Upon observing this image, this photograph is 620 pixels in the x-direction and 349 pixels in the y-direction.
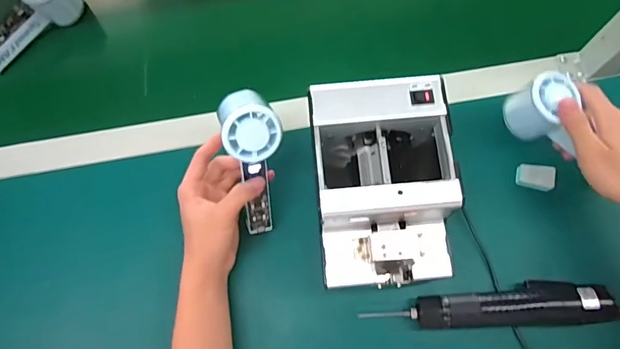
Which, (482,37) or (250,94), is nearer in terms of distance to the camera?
(250,94)

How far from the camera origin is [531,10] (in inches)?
83.52

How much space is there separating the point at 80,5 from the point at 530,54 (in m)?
2.27

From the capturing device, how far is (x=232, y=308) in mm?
474

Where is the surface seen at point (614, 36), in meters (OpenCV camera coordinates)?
(0.353, -0.160, 0.498)

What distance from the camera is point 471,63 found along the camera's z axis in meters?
2.50

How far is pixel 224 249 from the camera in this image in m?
0.46

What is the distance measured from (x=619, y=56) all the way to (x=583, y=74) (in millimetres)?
53

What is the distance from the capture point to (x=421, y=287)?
509 mm

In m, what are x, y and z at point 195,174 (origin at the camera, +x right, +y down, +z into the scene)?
(-0.121, 0.000, 0.464)

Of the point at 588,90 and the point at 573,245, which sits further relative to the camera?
the point at 573,245

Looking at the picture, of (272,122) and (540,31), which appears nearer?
(272,122)

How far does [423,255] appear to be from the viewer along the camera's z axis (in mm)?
425

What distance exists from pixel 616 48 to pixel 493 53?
82.83 inches

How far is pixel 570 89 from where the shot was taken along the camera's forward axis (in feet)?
1.51

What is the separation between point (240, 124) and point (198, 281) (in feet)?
0.55

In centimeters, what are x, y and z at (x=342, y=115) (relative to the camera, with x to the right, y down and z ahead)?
(3.0, -5.3, 39.4)

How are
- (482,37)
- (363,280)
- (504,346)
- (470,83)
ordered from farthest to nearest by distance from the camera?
(482,37)
(470,83)
(504,346)
(363,280)

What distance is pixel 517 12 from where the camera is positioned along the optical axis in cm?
217.9

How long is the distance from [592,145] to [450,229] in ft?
0.56

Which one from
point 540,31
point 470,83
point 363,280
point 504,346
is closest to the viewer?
point 363,280

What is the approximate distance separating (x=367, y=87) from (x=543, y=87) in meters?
0.20

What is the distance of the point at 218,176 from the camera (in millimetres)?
492
